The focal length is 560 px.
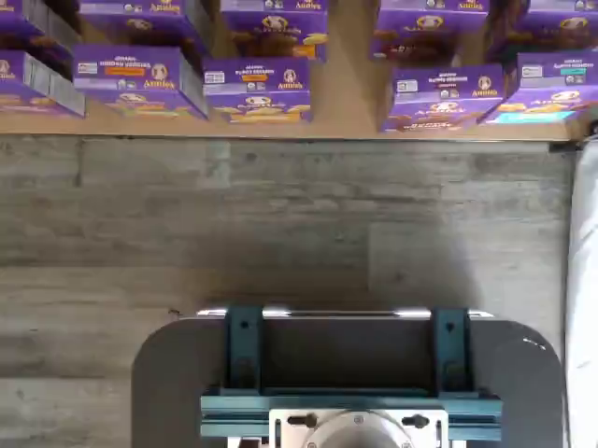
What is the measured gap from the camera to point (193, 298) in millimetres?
999

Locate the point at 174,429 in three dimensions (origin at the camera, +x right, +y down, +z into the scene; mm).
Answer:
(-156, 230, 667)

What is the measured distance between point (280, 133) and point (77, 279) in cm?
44.9

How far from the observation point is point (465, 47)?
2.903 ft

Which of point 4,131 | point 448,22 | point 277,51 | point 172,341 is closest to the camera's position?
point 172,341

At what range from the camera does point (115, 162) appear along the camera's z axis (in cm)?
100.2

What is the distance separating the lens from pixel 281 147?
3.252ft

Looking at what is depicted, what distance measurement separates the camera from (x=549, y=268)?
971 mm

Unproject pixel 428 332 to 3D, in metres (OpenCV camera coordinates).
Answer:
(0.142, 0.115, 0.660)

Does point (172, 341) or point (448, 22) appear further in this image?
point (448, 22)

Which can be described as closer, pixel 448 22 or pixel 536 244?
pixel 448 22

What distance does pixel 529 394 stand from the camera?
25.86 inches

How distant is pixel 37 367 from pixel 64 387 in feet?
0.196

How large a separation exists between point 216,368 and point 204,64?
1.246 ft

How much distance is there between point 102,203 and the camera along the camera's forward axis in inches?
39.53

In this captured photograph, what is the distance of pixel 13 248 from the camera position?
3.319 feet

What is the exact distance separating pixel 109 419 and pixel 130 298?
21.8cm
